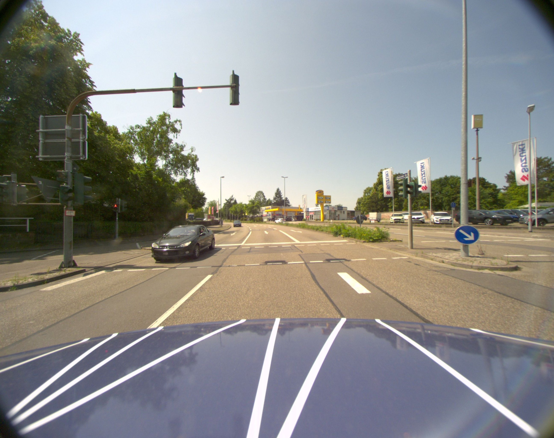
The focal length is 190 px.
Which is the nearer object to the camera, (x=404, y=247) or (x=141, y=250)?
(x=404, y=247)

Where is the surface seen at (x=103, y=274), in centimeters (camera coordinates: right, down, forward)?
(-577, 177, 643)

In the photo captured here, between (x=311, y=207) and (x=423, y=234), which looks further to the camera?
(x=311, y=207)

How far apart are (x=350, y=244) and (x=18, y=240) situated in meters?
20.3

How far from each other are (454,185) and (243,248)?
101054 mm

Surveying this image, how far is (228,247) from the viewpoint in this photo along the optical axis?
11.8m

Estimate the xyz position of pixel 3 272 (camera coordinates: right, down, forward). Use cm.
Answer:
(-973, 182, 689)

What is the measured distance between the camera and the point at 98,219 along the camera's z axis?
1652cm

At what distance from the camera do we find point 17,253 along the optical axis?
11.1 meters

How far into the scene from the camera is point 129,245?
46.3 feet

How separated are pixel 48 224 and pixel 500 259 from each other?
26.1m

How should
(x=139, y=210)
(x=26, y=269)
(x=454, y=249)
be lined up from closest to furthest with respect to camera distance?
(x=26, y=269) < (x=454, y=249) < (x=139, y=210)

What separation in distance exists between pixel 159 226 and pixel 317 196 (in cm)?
3645

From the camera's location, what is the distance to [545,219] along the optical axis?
1730 cm

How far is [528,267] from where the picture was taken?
19.0ft

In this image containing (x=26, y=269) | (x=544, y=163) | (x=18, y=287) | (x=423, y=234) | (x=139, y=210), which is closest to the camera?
(x=18, y=287)

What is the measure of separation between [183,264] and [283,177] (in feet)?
118

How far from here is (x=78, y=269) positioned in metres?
7.13

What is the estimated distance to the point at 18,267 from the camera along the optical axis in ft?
24.8

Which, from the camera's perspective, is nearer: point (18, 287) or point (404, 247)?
point (18, 287)

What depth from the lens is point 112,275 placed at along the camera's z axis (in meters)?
6.25

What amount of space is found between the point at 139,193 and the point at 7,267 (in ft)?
36.6

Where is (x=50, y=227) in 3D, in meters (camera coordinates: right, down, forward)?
(-16.96, 0.47, 14.53)
